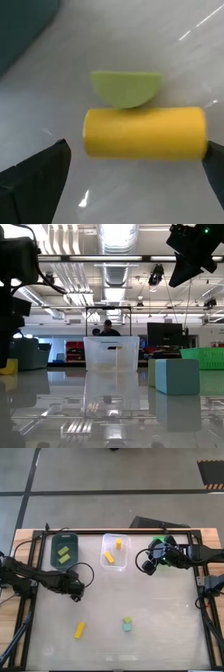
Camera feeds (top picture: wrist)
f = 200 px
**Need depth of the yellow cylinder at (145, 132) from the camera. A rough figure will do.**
0.11 m

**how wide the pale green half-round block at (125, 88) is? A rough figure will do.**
0.02 m

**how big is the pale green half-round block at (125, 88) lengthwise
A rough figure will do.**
0.04 m

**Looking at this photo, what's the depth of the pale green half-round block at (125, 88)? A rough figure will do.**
0.11 m

